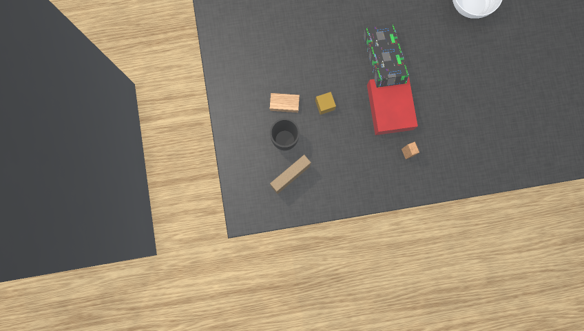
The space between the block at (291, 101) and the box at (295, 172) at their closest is 9.4 centimeters.
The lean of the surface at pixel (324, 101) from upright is 90 degrees.
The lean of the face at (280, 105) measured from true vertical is 88 degrees.
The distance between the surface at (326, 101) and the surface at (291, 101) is 6.9 centimeters.
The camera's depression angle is 82 degrees.
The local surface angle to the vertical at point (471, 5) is 90 degrees.
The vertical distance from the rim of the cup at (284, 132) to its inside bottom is 6.9 centimeters.
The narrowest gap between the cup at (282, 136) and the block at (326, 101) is 6.1 centimeters.
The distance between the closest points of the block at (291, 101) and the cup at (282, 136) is 3.3 centimeters.
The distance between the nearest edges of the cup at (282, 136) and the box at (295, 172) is 2.6 centimeters.
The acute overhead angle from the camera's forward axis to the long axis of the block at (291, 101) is 90 degrees.
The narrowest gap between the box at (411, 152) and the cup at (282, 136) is 20.3 centimeters.
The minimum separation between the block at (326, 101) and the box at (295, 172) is 9.6 centimeters.
